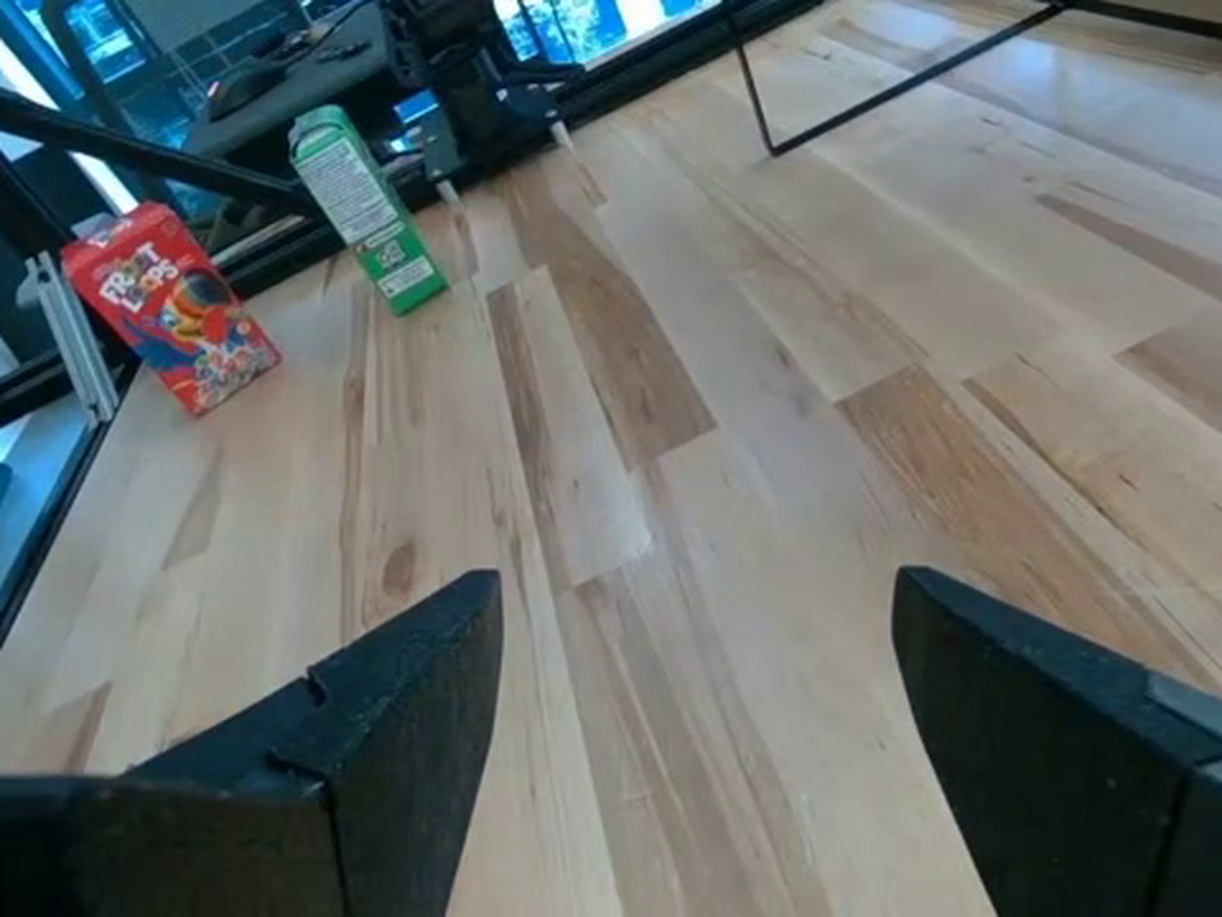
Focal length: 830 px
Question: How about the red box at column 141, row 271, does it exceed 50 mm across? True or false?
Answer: True.

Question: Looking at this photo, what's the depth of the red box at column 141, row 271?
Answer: 52.4 cm.

